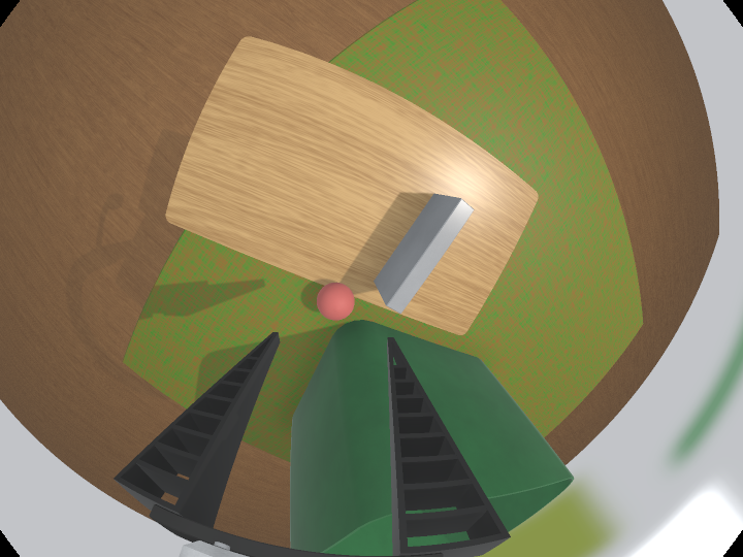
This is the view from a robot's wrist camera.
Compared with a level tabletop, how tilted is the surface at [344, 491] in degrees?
90
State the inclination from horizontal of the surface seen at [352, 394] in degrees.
90
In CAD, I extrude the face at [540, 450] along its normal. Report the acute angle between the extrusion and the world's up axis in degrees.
90
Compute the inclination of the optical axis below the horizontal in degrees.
67
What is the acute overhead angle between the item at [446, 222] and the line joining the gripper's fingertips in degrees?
57
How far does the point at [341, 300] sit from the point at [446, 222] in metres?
0.12
